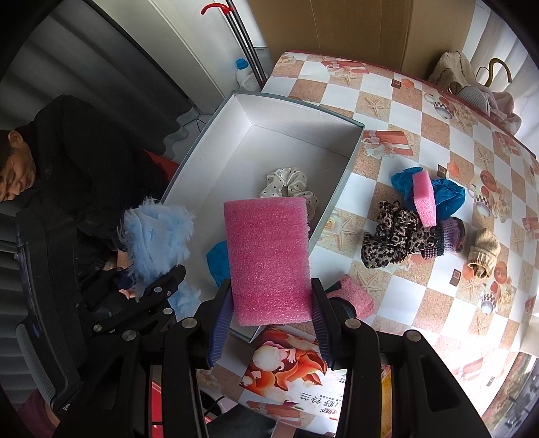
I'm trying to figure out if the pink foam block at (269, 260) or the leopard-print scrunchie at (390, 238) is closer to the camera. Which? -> the pink foam block
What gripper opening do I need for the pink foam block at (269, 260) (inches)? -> 1.7 in
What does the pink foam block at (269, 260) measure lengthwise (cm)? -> 7.1 cm
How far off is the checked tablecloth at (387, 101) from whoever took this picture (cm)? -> 29.5 cm
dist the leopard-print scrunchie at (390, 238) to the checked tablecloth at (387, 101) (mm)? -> 270 mm
